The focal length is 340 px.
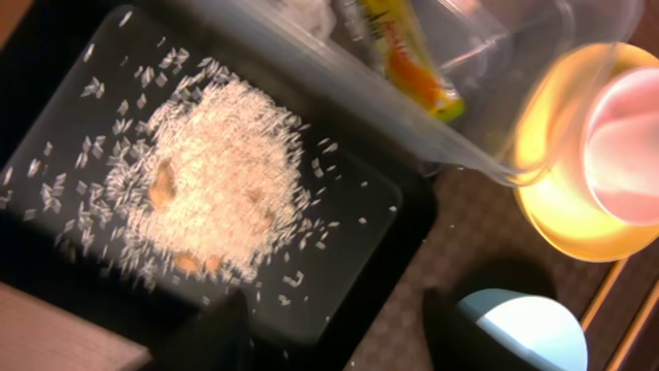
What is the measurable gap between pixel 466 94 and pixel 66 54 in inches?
11.16

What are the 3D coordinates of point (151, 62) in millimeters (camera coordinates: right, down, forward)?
(-122, -85, 226)

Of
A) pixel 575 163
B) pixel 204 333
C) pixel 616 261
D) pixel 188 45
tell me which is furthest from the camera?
pixel 616 261

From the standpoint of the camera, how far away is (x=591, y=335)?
320 millimetres

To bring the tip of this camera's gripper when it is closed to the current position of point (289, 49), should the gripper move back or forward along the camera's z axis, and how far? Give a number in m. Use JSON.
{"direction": "forward", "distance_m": 0.070}

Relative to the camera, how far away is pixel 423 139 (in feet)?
0.606

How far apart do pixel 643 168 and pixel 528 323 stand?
0.140 m

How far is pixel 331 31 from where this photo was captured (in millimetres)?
233

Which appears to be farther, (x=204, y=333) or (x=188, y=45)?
(x=188, y=45)

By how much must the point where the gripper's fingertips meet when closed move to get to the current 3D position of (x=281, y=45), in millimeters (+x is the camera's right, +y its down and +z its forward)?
(-24, -104, 70)

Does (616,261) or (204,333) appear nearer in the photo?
(204,333)

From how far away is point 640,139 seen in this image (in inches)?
9.62

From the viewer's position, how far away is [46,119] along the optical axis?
0.216 m

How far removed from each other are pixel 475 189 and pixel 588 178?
0.258 feet

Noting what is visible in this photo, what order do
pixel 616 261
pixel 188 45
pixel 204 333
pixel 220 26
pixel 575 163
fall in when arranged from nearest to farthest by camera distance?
pixel 204 333
pixel 220 26
pixel 188 45
pixel 575 163
pixel 616 261

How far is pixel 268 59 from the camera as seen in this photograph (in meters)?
0.220

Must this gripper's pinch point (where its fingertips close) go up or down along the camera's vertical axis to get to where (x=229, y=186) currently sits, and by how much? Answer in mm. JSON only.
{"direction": "up", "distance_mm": 34}

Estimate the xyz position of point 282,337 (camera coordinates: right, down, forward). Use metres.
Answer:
(-0.038, 0.118, 0.261)

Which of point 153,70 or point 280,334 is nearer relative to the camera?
point 153,70

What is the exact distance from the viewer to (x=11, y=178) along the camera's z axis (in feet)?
0.708

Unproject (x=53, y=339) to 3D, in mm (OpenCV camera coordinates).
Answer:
(-192, 105, 228)

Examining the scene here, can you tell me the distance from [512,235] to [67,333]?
353mm

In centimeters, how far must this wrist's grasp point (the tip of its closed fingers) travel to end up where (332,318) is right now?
18.6

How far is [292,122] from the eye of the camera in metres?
0.248

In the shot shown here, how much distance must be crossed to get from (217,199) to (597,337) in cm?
37.6

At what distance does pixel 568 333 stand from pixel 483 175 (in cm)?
13.8

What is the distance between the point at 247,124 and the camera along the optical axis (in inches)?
9.50
